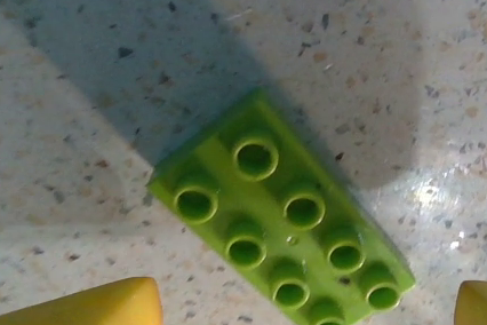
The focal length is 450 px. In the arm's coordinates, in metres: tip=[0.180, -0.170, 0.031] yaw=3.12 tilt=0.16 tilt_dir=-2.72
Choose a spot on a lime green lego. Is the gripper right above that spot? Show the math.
Lime green lego: at (279, 234)
Going straight down, the gripper lands at: (299, 267)
Gap right in the image ≈ -0.004 m
Gap up in the image ≈ 0.008 m
Image right, in the arm's axes = (cos(yaw), sin(yaw)) = (cos(3.12), sin(3.12)) = (-1.000, 0.022)
Image up, in the arm's axes = (-sin(yaw), cos(yaw)) = (-0.022, -1.000)
Move = gap right × image right + gap up × image up = -0.004 × (-1.000, 0.022) + 0.008 × (-0.022, -1.000) = (0.004, -0.008) m
New position = tip + move = (0.180, -0.170) + (0.004, -0.008) = (0.184, -0.178) m
Length of the move = √(0.004² + (-0.008)²) = 0.009 m
Lined up (within 0.02 m)? 0.009 < 0.02, so yes
